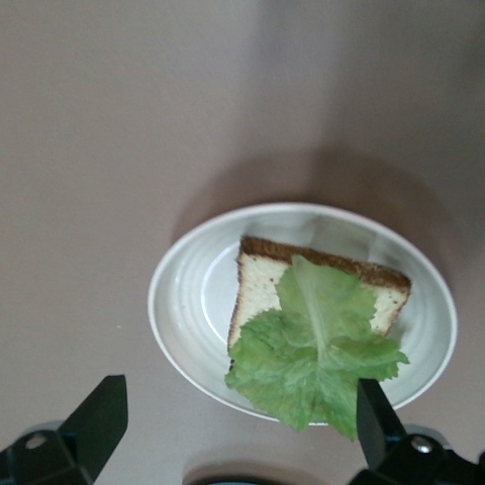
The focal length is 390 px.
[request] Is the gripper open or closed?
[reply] The gripper is open, with its two fingers spread apart.
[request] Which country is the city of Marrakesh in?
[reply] Morocco
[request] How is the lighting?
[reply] Dim, with soft shadows
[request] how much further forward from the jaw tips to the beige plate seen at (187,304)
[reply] 10.9 cm
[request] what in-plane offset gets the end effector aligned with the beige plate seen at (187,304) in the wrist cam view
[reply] 4.6 cm left and 0.5 cm up
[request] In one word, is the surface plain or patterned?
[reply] Plain
